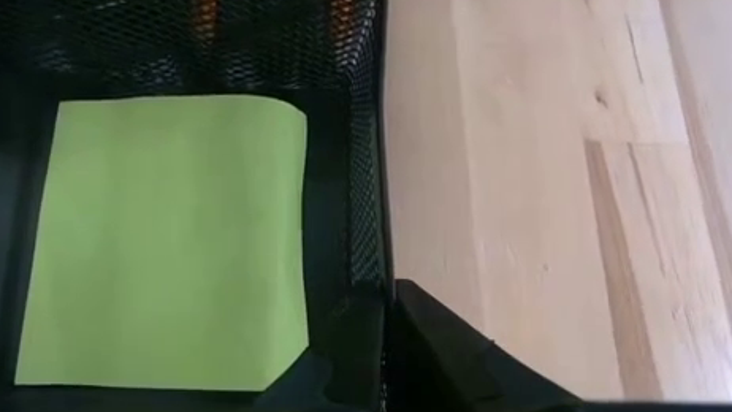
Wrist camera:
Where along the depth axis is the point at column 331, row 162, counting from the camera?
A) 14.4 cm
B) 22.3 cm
A) 14.4 cm
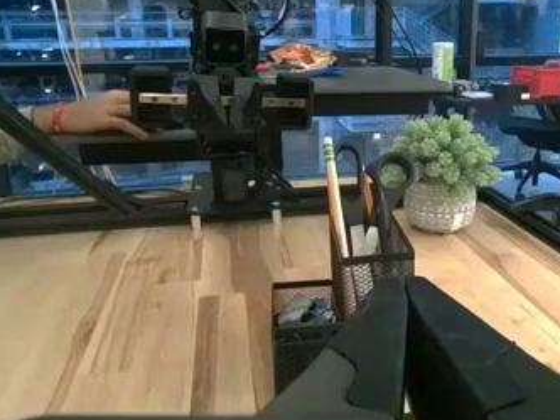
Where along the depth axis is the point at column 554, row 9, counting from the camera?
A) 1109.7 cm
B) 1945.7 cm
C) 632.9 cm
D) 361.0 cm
D) 361.0 cm
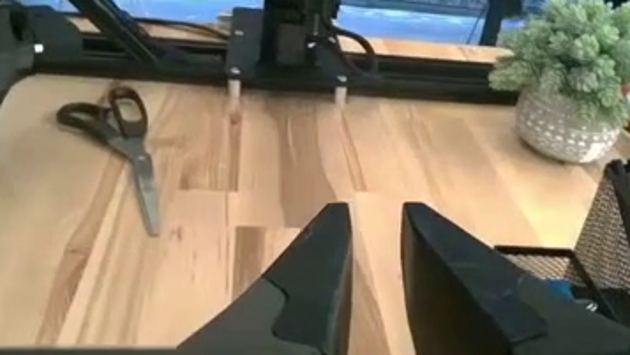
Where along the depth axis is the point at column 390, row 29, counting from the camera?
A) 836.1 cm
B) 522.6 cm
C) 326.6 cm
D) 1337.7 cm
C) 326.6 cm
